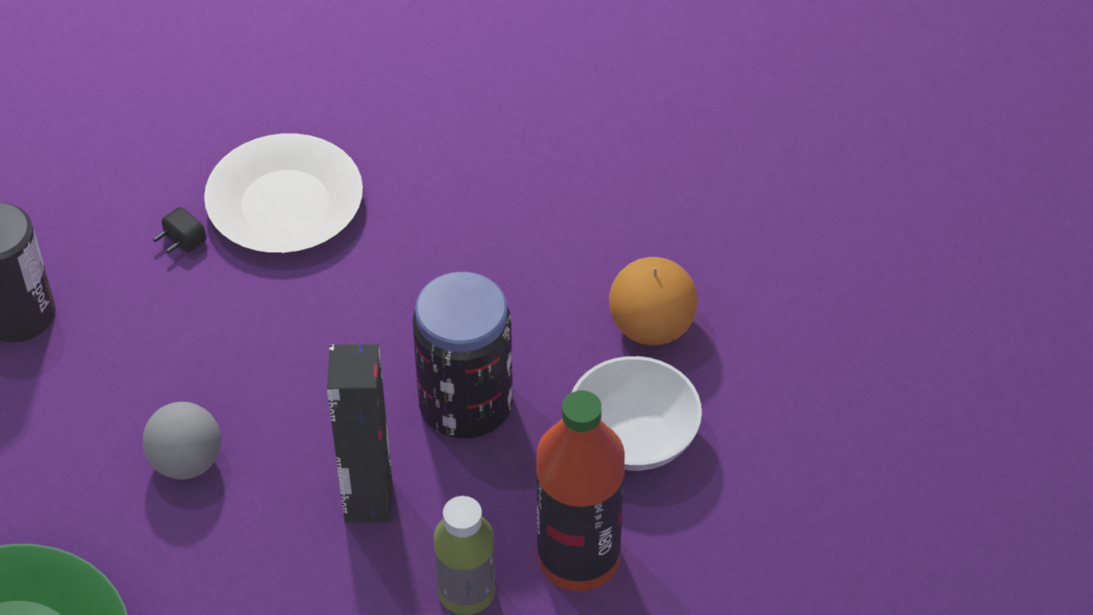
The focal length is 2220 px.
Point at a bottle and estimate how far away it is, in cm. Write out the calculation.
Position in the image: (579, 496)
Edges: (537, 490), (623, 490)
Size in the image = 623 − 537 = 86 px
True size ≈ 6.7 cm
Depth = focal length × true size / size in the image = 2220 × 6.7 / 86 = 173.0 cm
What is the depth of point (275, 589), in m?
1.83
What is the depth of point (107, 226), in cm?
206.9
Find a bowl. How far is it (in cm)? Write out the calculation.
Position in the image: (646, 408)
Edges: (613, 359), (677, 455)
Size in the image = √((677 − 613)² + (455 − 359)²) = 115 px
True size ≈ 10.2 cm
Depth = focal length × true size / size in the image = 2220 × 10.2 / 115 = 196.9 cm
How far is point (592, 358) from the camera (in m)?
1.98
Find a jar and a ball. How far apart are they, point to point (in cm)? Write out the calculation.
Jar: pixel (463, 354), depth ≈ 182.5 cm
Ball: pixel (181, 440), depth ≈ 184.8 cm
Offset in the image plane ≈ 24.6 cm
Depth offset = 184.8 − 182.5 = 2.3 cm
Distance = √(offset in the image plane² + depth offset²) = √(24.6² + 2.3²) = 24.7 cm
